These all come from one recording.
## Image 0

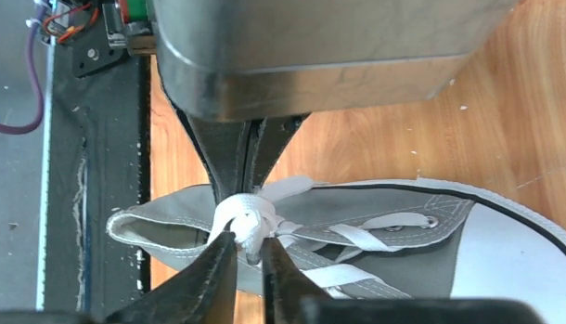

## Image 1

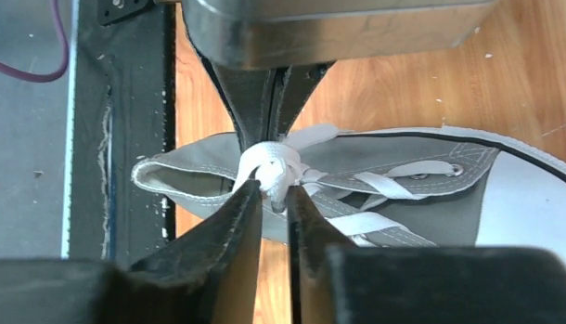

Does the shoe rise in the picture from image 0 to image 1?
yes
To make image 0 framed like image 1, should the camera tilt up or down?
down
